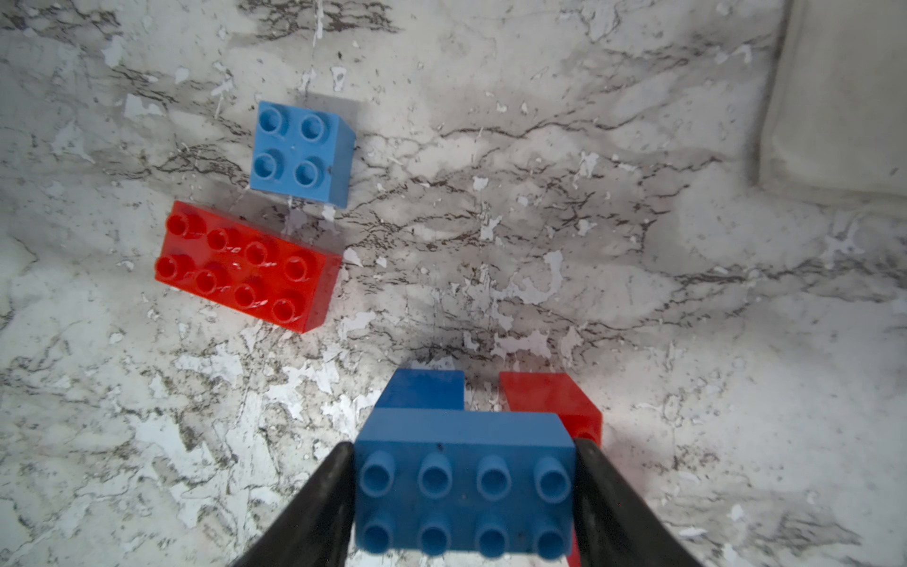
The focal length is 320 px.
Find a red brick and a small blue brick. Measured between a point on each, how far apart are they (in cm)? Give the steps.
Red brick: at (549, 399), depth ~ 12.2 cm
Small blue brick: at (422, 390), depth ~ 12.4 cm
Offset in the image plane ~ 4.9 cm
Depth offset = 12.4 - 12.2 = 0.2 cm
Total distance = sqrt(offset in the image plane**2 + depth offset**2) = sqrt(4.9**2 + 0.2**2) = 4.9 cm
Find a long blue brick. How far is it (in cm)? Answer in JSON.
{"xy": [464, 496], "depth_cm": 8.5}
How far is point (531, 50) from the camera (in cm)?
13.8
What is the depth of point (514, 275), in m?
0.14
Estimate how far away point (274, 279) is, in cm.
12.8
